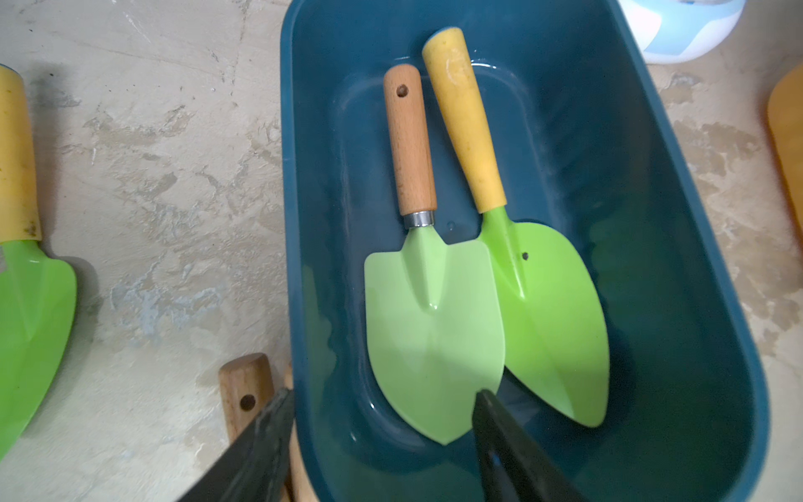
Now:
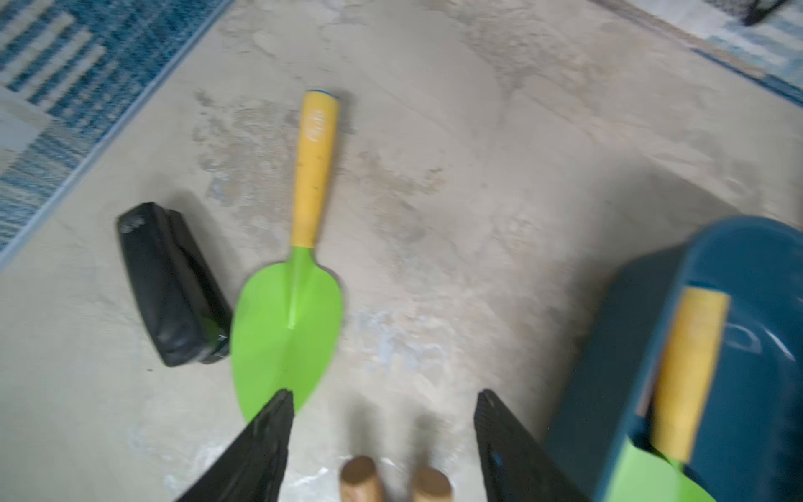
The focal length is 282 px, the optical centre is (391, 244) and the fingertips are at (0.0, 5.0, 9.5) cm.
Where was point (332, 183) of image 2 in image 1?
[56, 164]
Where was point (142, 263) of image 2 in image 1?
out of view
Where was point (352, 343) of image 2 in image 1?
[110, 325]
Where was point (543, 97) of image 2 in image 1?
out of view
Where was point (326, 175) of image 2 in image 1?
[15, 153]
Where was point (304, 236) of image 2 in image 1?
[8, 227]
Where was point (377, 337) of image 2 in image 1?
[138, 308]
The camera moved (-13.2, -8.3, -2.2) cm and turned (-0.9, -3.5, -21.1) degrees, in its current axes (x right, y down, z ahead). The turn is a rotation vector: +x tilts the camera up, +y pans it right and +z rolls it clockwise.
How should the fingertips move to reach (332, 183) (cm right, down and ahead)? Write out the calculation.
Match in image 1: (56, 164)
Lens distortion: small
Corrected for the turn = (56, 164) rotated by (0.9, 3.5, 21.1) degrees = (140, 58)
Parallax in x = 140 - 332 = -192 px
Pixels from centre = 140 - 391 = -251 px
Depth = (focal length × move right - pixels from centre × move ahead) / parallax = (282 × (-13.2) - (-251) × (-2.2)) / (-192) = (-3722.4 - 552.2) / (-192) = -4274.6 / (-192) = 22.3 cm
Right of the camera ≈ -4.6 cm
Down from the camera ≈ -4.5 cm
From the fingertips = (right, down, depth) - fingertips = (-4.6, -4.5, 22.3) - (0.0, 5.0, 9.5) = (-4.6, -9.5, 12.8) cm
Between the fingers? no
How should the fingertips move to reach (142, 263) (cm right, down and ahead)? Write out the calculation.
Match in image 1: out of view, so can't triangulate
Depth by eye ≈ 16.8 cm
Right of the camera = (x - centre x) × depth / focal length = (142 - 391) × 16.8 / 282 = -14.8 cm
Down from the camera = (y - centre y) × depth / focal length = (263 - 244) × 16.8 / 282 = 1.1 cm
From the fingertips = (right, down, depth) - fingertips = (-14.8, 1.1, 16.8) - (0.0, 5.0, 9.5) = (-14.8, -3.9, 7.3) cm
Between the fingers? no
